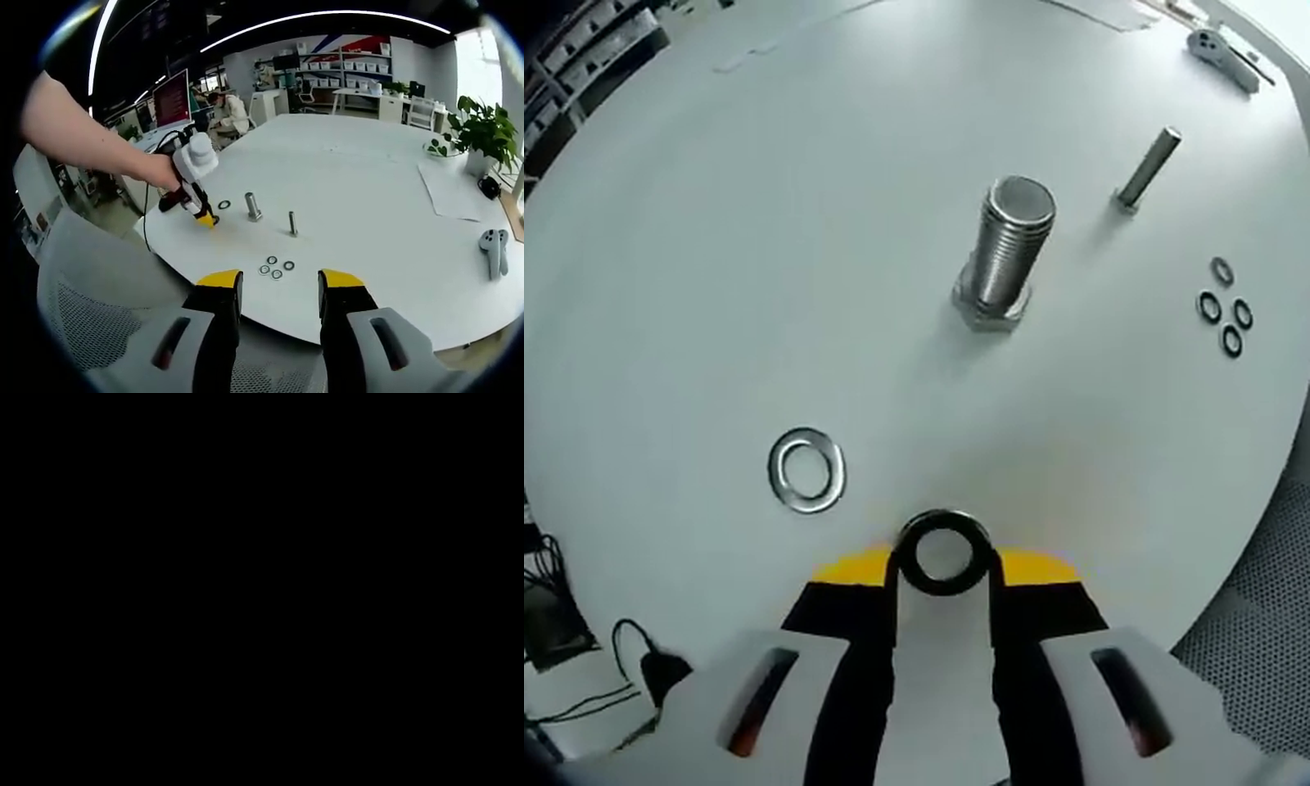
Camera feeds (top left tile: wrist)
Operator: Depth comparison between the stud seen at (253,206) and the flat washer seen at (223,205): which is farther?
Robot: the flat washer
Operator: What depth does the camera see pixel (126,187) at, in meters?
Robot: 1.429 meters
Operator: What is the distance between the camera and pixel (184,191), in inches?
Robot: 11.6 inches
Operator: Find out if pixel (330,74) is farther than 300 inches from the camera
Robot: no
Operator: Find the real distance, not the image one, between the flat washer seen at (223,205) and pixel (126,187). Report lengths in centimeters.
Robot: 182.5 centimeters
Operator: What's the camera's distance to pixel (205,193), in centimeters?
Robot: 37.6 centimeters
